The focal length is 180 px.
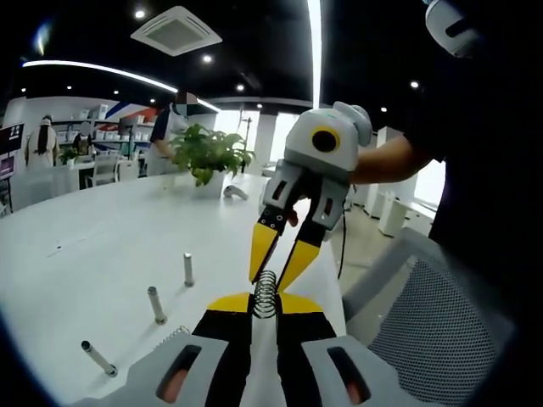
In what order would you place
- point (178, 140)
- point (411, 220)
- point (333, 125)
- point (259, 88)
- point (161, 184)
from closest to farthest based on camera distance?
point (333, 125)
point (178, 140)
point (161, 184)
point (411, 220)
point (259, 88)

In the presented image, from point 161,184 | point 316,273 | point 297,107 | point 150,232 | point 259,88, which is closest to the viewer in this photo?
point 316,273

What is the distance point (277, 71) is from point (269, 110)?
6.109 ft

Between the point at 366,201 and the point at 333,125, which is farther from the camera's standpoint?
the point at 366,201

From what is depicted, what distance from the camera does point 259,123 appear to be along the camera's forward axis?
16.538 feet

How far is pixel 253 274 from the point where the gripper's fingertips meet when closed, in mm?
24

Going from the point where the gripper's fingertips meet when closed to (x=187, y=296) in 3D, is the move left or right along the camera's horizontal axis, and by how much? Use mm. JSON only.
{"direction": "left", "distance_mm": 124}

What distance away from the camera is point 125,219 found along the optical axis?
1.343ft

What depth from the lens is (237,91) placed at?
4283 mm

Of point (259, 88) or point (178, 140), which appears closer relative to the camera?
point (178, 140)

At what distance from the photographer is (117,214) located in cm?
42.6

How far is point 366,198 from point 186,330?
5720 millimetres

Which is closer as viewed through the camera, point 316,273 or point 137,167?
point 316,273

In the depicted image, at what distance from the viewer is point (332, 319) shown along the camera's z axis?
219mm

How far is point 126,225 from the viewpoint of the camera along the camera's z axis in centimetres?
37.5

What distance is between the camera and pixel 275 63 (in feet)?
9.043

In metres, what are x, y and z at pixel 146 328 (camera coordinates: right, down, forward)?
(-0.151, 0.145, 0.146)

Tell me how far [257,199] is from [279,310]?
800 millimetres

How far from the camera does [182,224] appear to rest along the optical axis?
46.3cm

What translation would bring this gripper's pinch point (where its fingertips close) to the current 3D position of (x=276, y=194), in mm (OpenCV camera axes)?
(3, -74, 55)

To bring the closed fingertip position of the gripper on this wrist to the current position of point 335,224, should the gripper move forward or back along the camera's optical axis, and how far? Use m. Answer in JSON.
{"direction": "forward", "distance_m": 0.042}

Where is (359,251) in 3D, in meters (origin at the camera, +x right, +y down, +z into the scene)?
(1.395, 0.631, 2.483)

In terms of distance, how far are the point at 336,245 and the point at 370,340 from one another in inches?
97.56

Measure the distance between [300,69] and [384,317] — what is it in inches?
161.87

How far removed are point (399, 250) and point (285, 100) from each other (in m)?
5.296

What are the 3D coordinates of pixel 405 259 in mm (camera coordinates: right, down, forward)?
(211, 75, 213)

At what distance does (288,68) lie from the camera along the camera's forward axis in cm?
287.8
